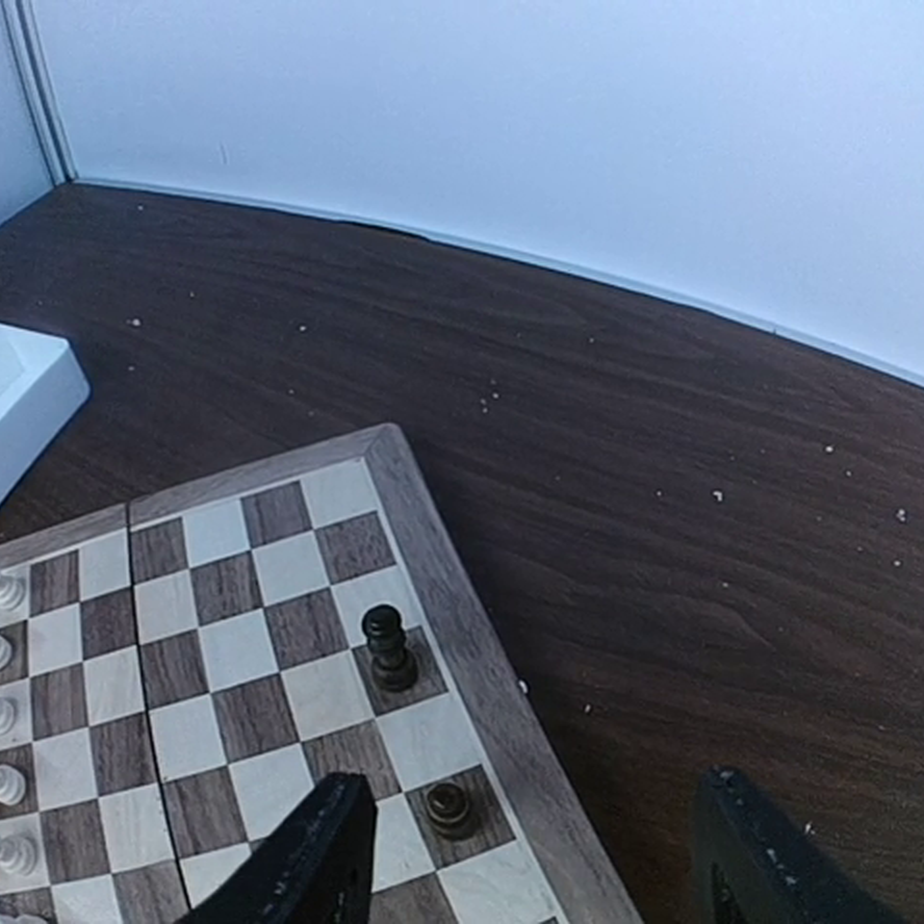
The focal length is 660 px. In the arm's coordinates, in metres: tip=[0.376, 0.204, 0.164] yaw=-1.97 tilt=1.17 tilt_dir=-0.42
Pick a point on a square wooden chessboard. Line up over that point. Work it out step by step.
Square wooden chessboard: at (187, 678)
Going straight down, the gripper lands at: (521, 886)
Error right in the picture: about -0.133 m
Error up in the picture: about 0.069 m
Picture right, in the arm's axes = (cos(yaw), sin(yaw)) = (cos(-1.97), sin(-1.97)) = (-0.389, -0.921)
Picture up, in the arm's axes = (-sin(yaw), cos(yaw)) = (0.921, -0.389)
Move = error right * picture right + error up * picture up = -0.133 * (-0.389, -0.921) + 0.069 * (0.921, -0.389) = (0.115, 0.096) m
Goal = tip + move = (0.376, 0.204) + (0.115, 0.096) = (0.491, 0.300) m
Distance to move = sqrt(0.115^2 + 0.096^2) = 0.150 m
Lined up before the move (within 0.02 m)? 0.150 >= 0.02, so no
